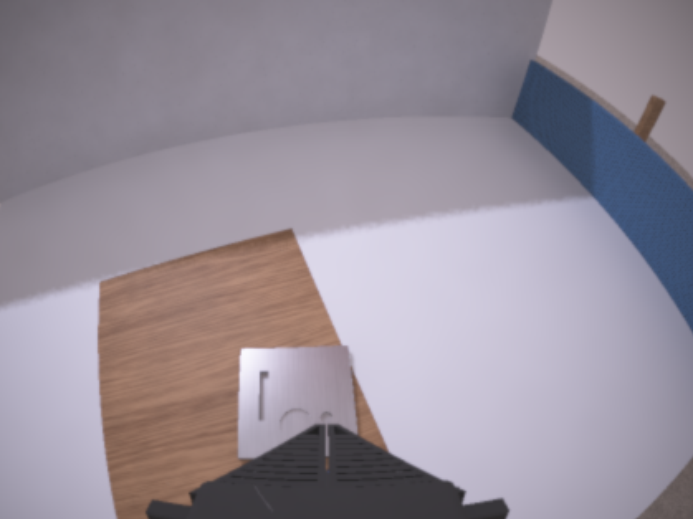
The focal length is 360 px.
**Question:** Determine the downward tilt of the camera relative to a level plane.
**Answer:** 49°

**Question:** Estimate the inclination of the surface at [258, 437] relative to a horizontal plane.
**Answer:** 0°

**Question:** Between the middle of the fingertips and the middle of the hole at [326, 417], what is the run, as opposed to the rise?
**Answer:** 3 inches

